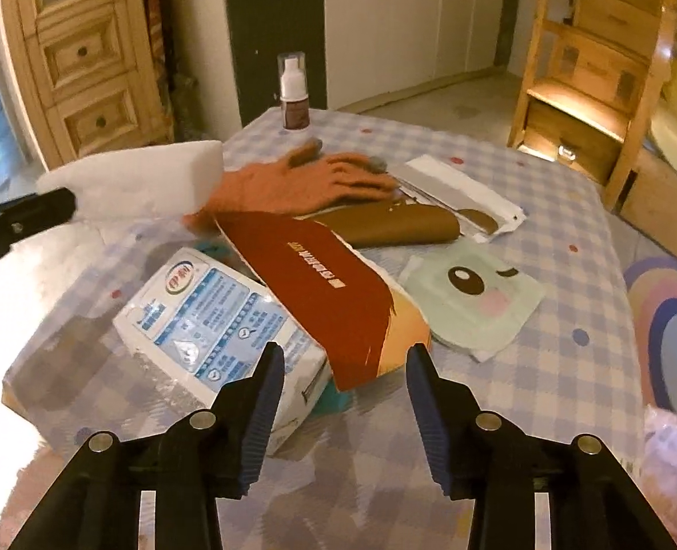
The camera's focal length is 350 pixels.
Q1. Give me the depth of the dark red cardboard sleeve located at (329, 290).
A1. 186 mm

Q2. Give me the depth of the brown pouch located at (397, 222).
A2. 256 mm

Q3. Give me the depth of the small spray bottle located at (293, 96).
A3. 365 mm

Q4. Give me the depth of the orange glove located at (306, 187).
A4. 293 mm

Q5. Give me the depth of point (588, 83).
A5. 1033 mm

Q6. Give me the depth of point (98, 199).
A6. 145 mm

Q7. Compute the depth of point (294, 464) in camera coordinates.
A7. 157 mm

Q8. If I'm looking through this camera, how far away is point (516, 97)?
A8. 1713 mm

